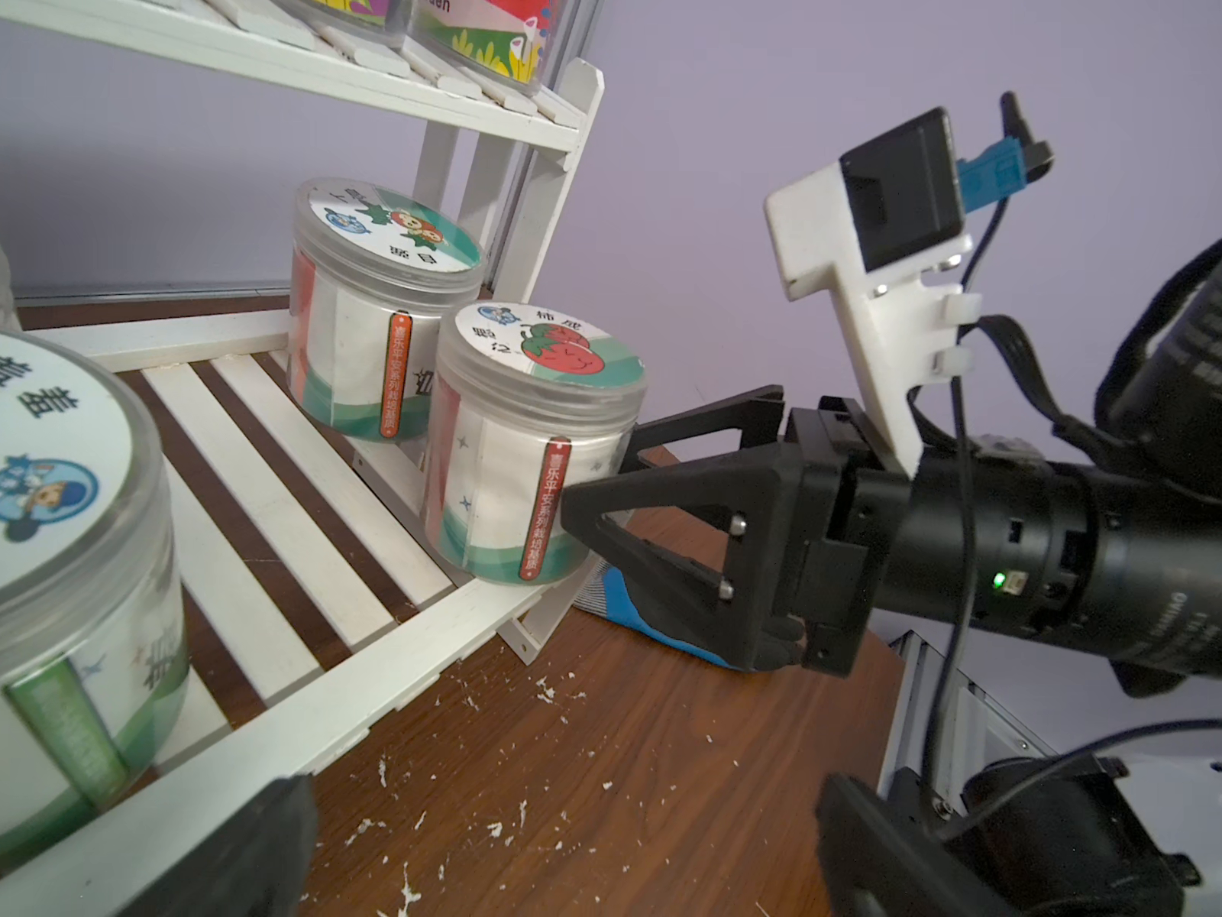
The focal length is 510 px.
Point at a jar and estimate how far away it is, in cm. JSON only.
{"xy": [540, 383], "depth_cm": 17.3}
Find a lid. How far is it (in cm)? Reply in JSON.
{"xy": [366, 234], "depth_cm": 21.0}
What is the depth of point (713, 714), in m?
0.40
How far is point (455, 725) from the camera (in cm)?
31.6
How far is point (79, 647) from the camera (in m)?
0.10
